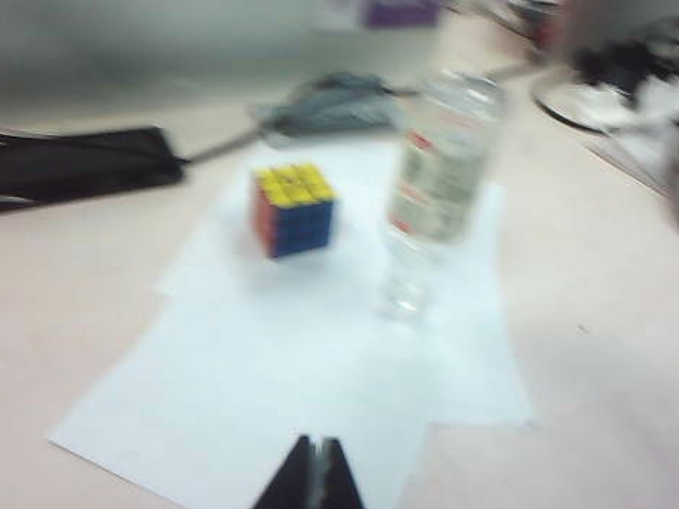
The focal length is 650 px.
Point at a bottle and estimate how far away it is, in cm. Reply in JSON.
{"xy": [442, 179], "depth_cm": 42.1}
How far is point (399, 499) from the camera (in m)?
0.40
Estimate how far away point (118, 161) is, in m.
0.62
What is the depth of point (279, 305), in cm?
51.1
